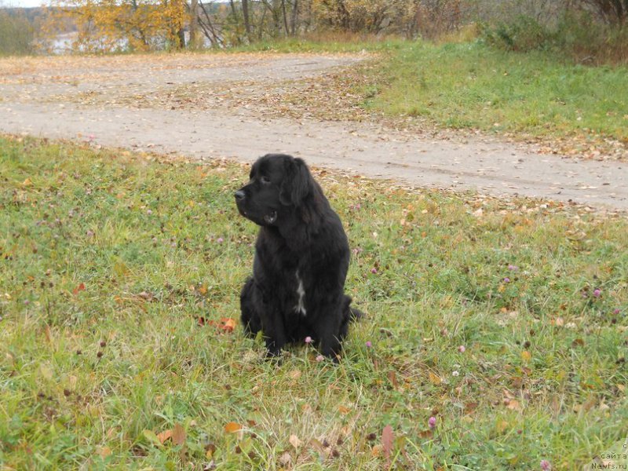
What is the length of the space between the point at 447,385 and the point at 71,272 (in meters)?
3.48

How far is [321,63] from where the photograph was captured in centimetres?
2064

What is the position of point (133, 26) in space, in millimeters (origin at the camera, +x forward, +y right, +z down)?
(31562, -9710, -11226)

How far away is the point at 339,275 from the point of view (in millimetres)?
3910

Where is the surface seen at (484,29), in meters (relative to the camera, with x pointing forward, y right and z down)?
(19.30, 5.60, -6.76)

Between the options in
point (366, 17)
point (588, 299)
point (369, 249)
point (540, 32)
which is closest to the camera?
point (588, 299)

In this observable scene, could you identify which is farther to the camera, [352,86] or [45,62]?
[45,62]

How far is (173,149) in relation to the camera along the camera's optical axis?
10.3 metres

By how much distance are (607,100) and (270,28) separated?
937 inches

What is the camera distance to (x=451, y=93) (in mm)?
14570

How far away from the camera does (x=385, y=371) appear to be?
12.6ft

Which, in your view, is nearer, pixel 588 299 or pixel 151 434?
pixel 151 434

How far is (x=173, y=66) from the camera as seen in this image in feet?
66.7

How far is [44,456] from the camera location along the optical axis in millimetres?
2562

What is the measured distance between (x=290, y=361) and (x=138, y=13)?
3145 cm

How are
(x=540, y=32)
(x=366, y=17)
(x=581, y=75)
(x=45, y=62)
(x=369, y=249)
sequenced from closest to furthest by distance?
1. (x=369, y=249)
2. (x=581, y=75)
3. (x=540, y=32)
4. (x=45, y=62)
5. (x=366, y=17)

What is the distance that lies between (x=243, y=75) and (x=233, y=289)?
47.7 feet

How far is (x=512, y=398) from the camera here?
3512mm

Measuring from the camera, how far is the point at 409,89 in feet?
50.3

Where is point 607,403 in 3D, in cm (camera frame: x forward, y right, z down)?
(351, 175, 100)

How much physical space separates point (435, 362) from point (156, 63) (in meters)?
19.7

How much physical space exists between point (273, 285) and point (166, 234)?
8.94ft

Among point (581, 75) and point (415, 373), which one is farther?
point (581, 75)
